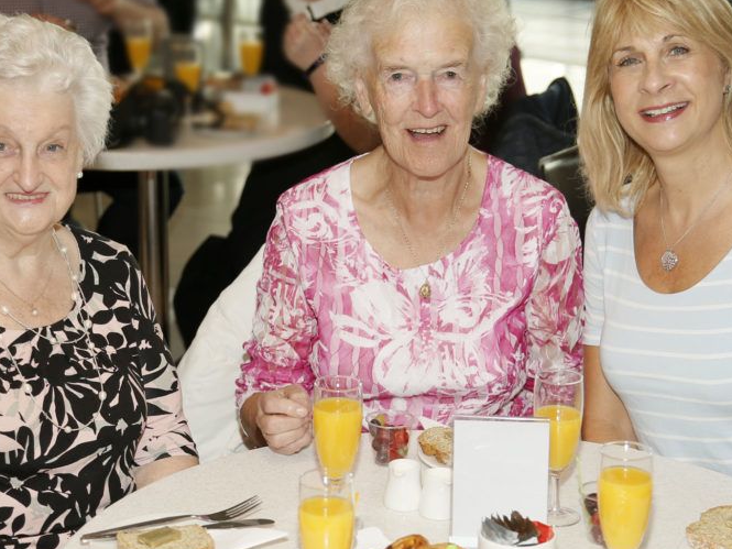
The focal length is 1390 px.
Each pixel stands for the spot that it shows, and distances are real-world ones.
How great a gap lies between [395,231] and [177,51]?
268 centimetres

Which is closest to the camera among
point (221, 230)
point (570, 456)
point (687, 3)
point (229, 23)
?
point (570, 456)

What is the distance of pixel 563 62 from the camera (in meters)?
8.46

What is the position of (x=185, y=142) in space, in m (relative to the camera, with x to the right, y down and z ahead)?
(-0.54, -0.40, 4.16)

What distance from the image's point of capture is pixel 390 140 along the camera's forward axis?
239 cm

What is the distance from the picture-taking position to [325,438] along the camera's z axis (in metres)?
1.91

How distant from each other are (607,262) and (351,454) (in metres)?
0.69

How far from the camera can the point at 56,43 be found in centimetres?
213

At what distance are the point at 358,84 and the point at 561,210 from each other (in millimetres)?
425

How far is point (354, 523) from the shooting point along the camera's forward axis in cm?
173

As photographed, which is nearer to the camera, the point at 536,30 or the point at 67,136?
the point at 67,136

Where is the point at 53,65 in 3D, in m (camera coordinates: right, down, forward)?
(-0.48, -0.32, 2.11)

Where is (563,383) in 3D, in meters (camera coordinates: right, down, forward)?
(0.26, 0.14, 1.83)

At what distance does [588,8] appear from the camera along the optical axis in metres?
8.24

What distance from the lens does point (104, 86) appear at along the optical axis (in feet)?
7.21

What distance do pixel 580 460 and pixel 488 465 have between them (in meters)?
0.21

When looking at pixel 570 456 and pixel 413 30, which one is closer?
pixel 570 456

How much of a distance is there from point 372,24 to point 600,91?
1.36 ft

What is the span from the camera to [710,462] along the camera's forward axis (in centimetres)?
228

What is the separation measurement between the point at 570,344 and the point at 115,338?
0.80 m

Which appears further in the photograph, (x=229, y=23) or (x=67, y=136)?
(x=229, y=23)

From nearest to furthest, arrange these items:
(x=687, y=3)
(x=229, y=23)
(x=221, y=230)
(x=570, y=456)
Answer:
1. (x=570, y=456)
2. (x=687, y=3)
3. (x=221, y=230)
4. (x=229, y=23)

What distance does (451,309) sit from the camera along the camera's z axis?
7.84 feet
